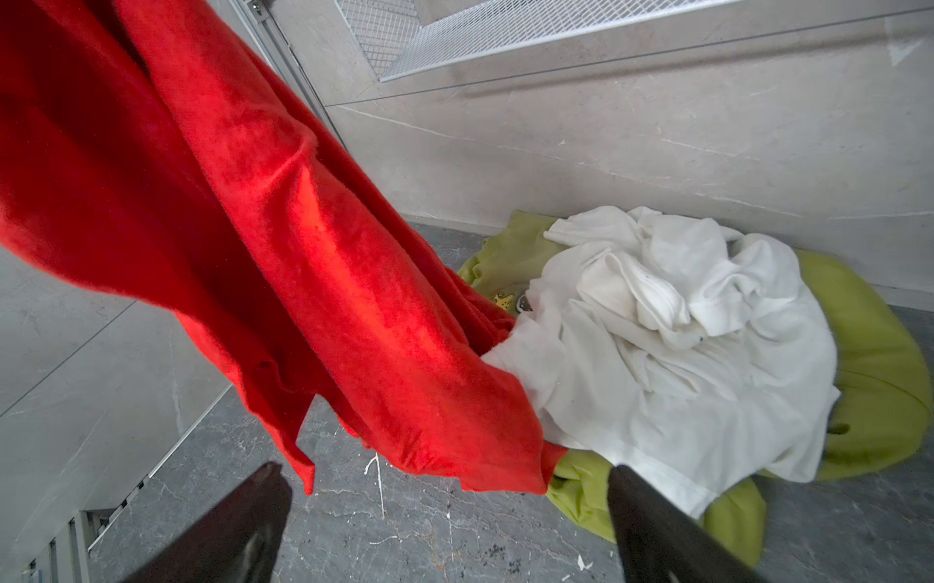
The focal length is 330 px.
sideways move to the white cloth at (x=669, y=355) (cm; use signs: + is left): -17.2
the white cloth along-axis offset from the fingertips (cm): 13.7
